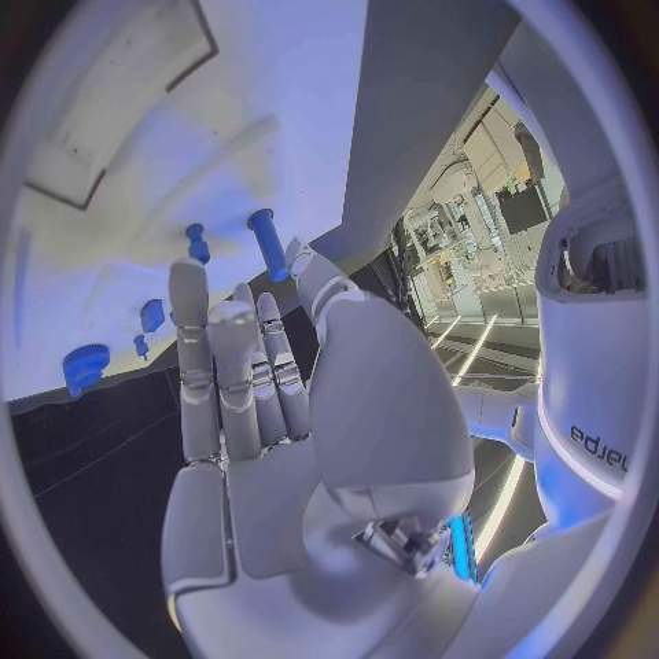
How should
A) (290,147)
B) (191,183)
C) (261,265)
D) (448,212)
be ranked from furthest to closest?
1. (448,212)
2. (261,265)
3. (290,147)
4. (191,183)

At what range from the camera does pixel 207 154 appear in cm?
6.5

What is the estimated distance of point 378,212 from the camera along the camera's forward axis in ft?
0.881

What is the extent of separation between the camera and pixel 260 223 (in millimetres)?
125

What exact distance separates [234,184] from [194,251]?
4.1 cm

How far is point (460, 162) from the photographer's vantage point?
4.645ft

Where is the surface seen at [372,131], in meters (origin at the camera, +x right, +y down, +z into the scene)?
(0.039, -0.123, 0.110)

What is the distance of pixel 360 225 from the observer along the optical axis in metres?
0.284

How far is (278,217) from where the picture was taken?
152 mm

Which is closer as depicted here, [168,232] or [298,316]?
[168,232]

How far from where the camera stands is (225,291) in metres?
0.215

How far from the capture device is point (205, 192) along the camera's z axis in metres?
0.083

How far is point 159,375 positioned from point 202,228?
3.290ft

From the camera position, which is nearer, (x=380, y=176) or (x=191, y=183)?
(x=191, y=183)

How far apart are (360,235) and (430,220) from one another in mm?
3498

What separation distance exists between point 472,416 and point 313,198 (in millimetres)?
448

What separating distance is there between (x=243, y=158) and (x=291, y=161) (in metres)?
0.036

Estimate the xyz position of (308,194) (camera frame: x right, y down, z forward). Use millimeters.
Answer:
(-13, -95, 147)

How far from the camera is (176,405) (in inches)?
29.10

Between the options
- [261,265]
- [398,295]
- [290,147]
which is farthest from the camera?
[398,295]

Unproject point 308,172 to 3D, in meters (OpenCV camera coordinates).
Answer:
(-0.012, -0.096, 0.123)

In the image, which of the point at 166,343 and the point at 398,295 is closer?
the point at 166,343

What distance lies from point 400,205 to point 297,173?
0.243m
